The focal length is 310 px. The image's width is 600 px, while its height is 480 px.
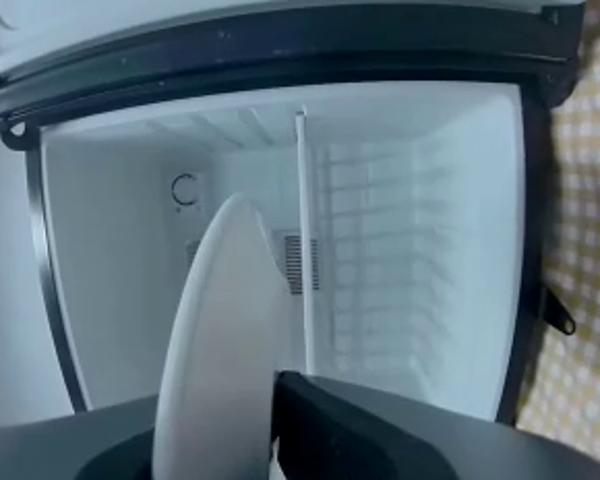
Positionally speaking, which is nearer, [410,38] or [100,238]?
[410,38]

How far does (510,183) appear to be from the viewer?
0.23 metres

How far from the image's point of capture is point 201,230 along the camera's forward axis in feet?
1.47

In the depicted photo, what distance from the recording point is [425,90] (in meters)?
0.21

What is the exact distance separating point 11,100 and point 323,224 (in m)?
0.38

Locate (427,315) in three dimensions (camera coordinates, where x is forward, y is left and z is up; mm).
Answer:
(432, -182, -108)

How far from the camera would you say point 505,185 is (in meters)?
0.24

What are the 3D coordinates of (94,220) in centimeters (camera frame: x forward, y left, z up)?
(29.4, 22.0, 1.9)

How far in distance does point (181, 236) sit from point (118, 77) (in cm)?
30.8

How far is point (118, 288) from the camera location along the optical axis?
0.33m

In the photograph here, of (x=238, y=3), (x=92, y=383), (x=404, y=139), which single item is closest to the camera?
(x=238, y=3)

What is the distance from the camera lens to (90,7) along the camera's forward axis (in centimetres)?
13.9

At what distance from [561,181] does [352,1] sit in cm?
22.5

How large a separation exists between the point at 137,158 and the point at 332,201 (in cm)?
26.7

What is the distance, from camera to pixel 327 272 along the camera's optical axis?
451mm

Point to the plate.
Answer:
(214,379)

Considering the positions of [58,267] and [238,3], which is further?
[58,267]

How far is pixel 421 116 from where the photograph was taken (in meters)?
0.28
